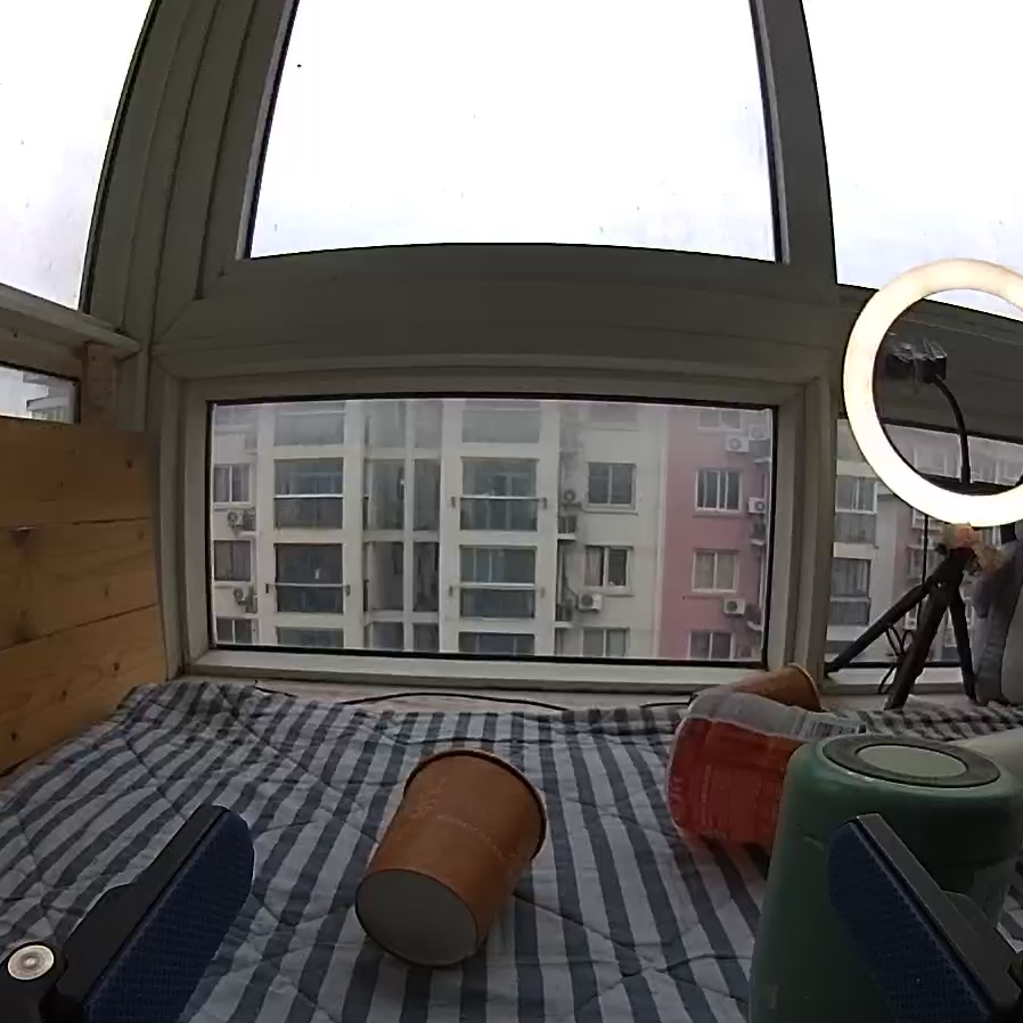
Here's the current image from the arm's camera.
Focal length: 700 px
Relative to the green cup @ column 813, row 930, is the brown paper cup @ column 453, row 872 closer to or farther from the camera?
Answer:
farther
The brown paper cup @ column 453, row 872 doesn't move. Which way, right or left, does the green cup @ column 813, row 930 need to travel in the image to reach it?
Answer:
left
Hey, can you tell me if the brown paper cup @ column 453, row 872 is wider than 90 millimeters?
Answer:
no
